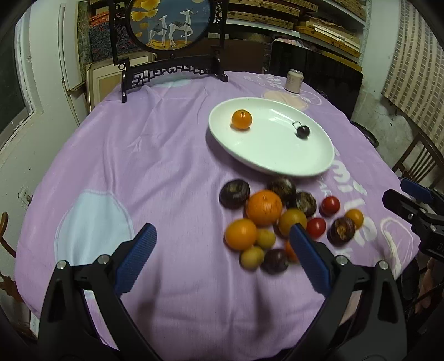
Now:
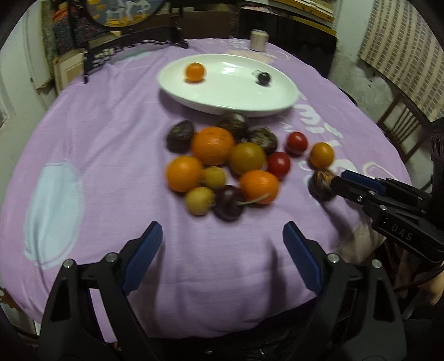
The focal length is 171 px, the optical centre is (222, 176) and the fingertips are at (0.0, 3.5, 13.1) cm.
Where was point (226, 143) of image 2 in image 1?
[277, 209]
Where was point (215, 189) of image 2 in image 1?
[265, 249]
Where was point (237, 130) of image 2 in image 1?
[286, 195]
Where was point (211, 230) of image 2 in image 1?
[259, 281]
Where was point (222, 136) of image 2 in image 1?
[274, 203]
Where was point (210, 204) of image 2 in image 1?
[262, 262]
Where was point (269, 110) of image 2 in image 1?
[311, 174]
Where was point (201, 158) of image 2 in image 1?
[255, 221]
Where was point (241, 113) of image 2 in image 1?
[290, 179]
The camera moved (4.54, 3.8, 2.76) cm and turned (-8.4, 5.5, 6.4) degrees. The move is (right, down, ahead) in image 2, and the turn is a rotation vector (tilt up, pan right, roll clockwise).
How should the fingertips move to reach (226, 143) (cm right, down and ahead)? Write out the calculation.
Match in image 1: (277, 209)
Lens distortion: too large to triangulate
Estimated depth ≈ 17.4 cm
Right of the camera = (x − centre x) × depth ÷ focal length = (226 − 222) × 17.4 ÷ 171 = 0.4 cm
Down from the camera = (y − centre y) × depth ÷ focal length = (143 − 176) × 17.4 ÷ 171 = -3.4 cm
From the fingertips = (right, down, depth) − fingertips = (0.4, -3.4, 17.4) − (0.0, 3.5, 13.1) = (0.4, -6.9, 4.3) cm
Between the fingers? no
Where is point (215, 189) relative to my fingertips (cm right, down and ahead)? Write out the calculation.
Match in image 1: (265, 249)
Lens distortion: too large to triangulate
Estimated depth ≈ 16.3 cm
Right of the camera = (x − centre x) × depth ÷ focal length = (215 − 222) × 16.3 ÷ 171 = -0.7 cm
Down from the camera = (y − centre y) × depth ÷ focal length = (189 − 176) × 16.3 ÷ 171 = 1.2 cm
From the fingertips = (right, down, depth) − fingertips = (-0.7, 1.2, 16.3) − (0.0, 3.5, 13.1) = (-0.7, -2.3, 3.2) cm
Between the fingers? no
